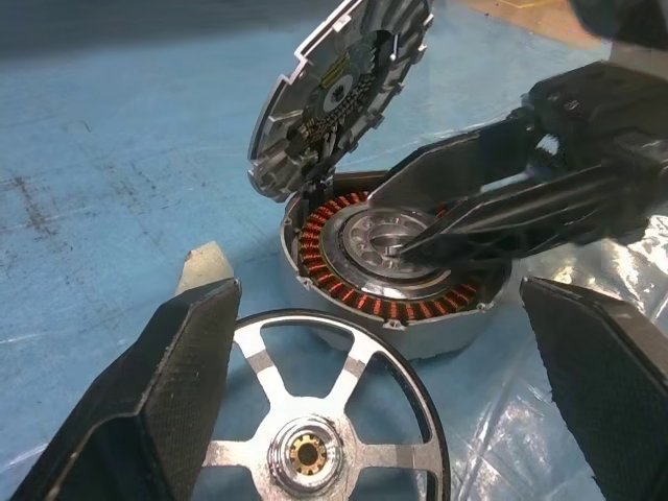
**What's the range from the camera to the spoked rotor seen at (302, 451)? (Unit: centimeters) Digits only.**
10.6

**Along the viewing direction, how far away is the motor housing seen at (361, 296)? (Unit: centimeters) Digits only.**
15.1

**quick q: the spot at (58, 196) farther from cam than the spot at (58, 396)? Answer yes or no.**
Yes

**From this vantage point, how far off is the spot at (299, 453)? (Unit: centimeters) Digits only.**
10.6

